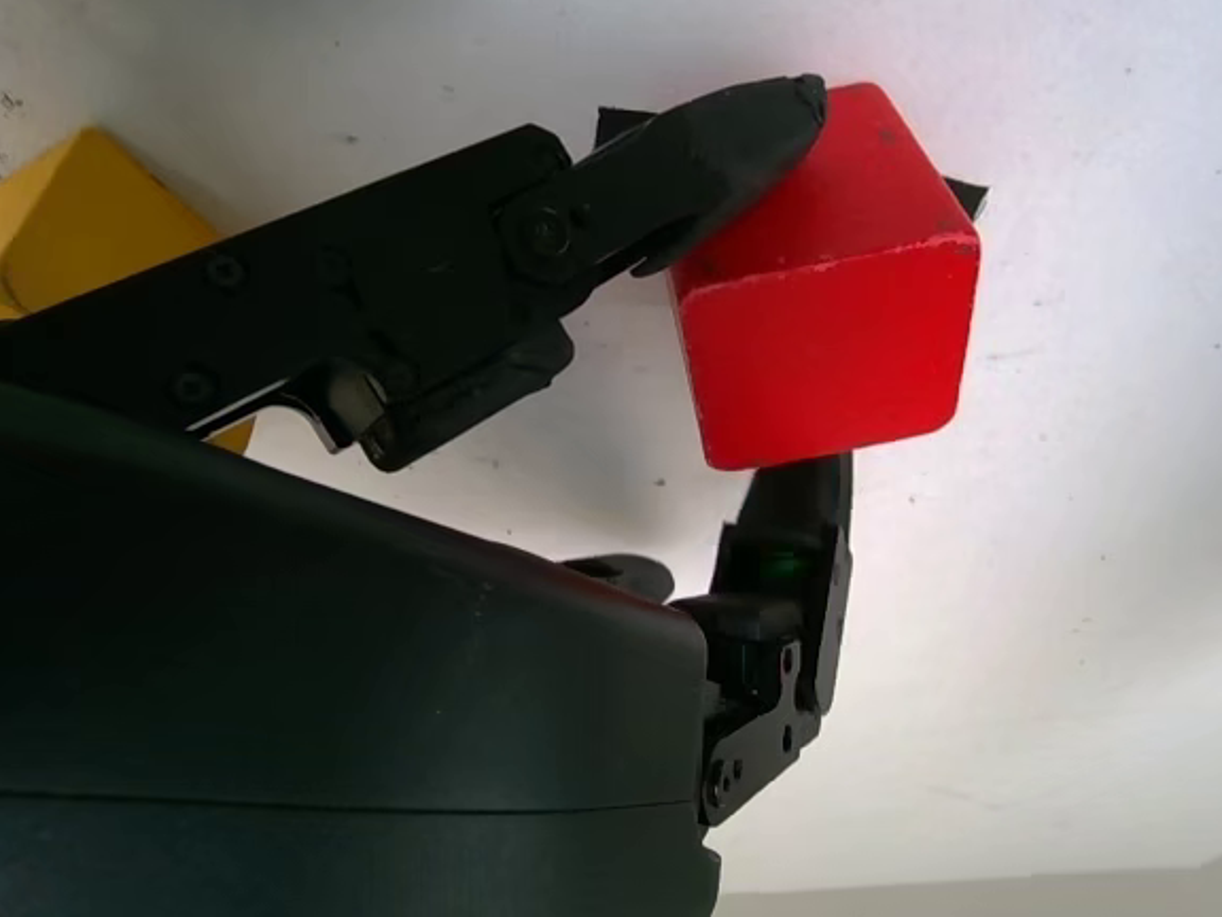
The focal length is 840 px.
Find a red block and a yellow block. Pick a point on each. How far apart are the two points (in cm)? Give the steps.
Red block: pixel (824, 310), depth ≈ 12.7 cm
Yellow block: pixel (79, 221), depth ≈ 13.0 cm
Difference across the image ≈ 11.7 cm
Depth difference = 13.0 - 12.7 = 0.3 cm
Total distance = sqrt(difference across the image^2 + depth difference^2) = sqrt(11.7^2 + 0.3^2) = 11.7 cm
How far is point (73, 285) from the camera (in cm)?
12.5
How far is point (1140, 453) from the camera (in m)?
0.256
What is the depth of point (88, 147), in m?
0.139
